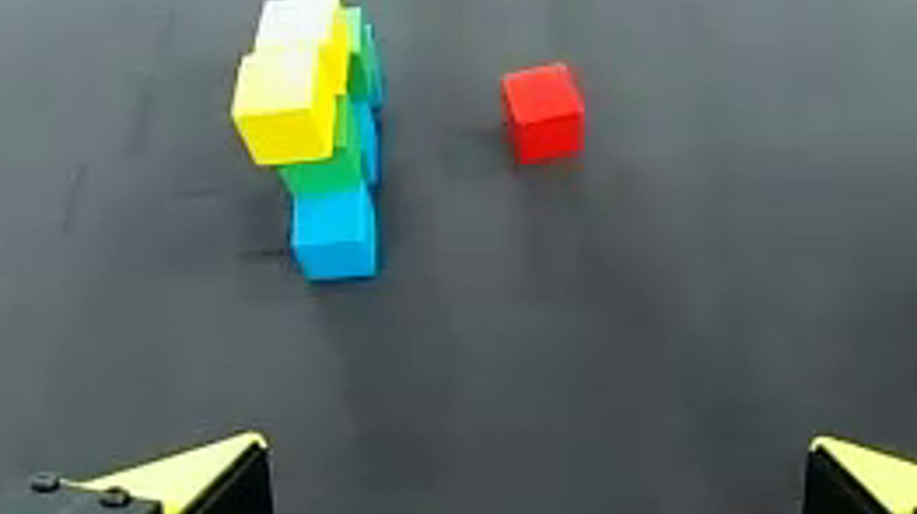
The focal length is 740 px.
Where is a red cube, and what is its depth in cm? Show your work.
Location: (544, 103)
Endpoints: (537, 66), (553, 160)
Apparent size = sqrt((553 - 537)^2 + (160 - 66)^2) = 95 px
True size: about 4.3 cm
Depth = focal length * true size / apparent size = 740 * 4.3 / 95 = 33.5 cm
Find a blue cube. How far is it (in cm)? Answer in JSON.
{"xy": [334, 225], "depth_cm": 28.7}
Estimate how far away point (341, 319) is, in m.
0.300
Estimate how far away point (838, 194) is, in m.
0.334
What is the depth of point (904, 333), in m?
0.292
